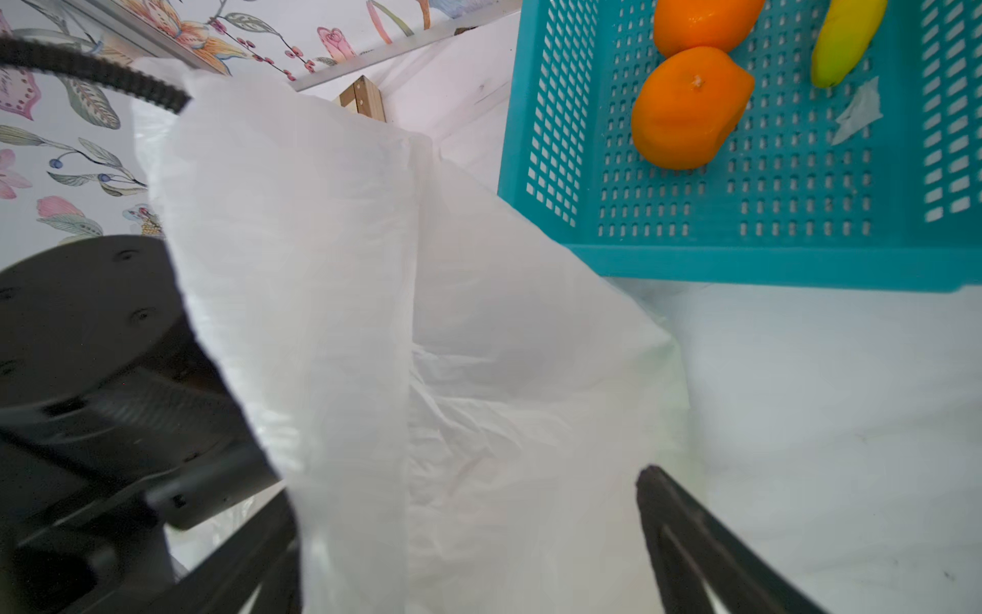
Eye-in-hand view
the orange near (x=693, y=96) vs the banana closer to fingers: orange
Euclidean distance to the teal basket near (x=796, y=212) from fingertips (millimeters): 280
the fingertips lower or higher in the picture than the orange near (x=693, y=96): lower
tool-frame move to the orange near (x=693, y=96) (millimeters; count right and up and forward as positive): 148, 93, 197
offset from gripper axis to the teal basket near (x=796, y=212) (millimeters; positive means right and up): 221, 27
